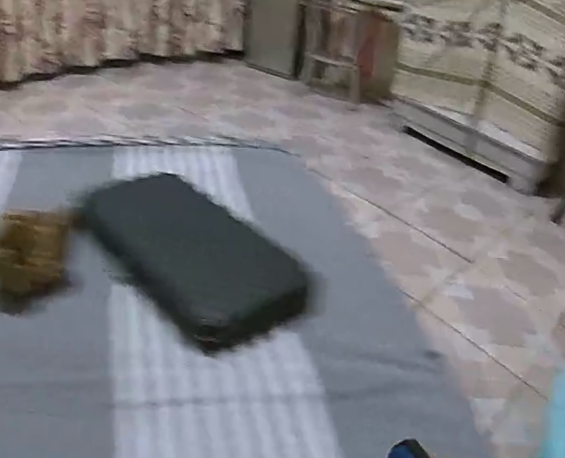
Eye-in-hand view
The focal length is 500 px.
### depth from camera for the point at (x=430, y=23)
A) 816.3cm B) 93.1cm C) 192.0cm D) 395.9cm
C

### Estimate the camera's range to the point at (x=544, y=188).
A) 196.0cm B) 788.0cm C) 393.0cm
A

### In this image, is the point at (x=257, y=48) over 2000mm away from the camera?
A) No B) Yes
B

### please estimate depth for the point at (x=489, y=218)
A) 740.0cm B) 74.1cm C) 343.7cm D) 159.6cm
D

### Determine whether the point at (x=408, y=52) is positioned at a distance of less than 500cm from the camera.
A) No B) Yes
B

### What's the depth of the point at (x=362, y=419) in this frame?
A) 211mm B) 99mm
A

